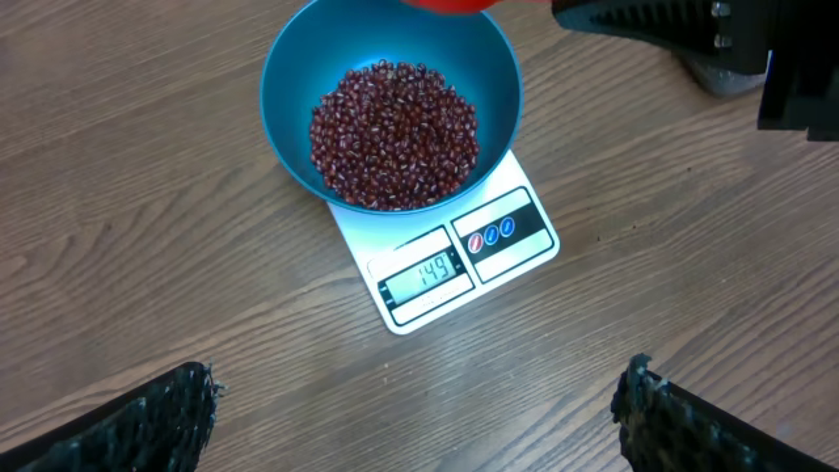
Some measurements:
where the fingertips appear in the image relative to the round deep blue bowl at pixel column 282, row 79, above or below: below
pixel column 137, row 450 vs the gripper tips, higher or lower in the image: lower
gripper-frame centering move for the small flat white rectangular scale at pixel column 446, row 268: right 20 millimetres, down 96 millimetres
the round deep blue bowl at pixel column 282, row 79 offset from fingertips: left 94 millimetres, up 41 millimetres, forward 236 millimetres
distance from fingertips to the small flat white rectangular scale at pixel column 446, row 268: 240 millimetres
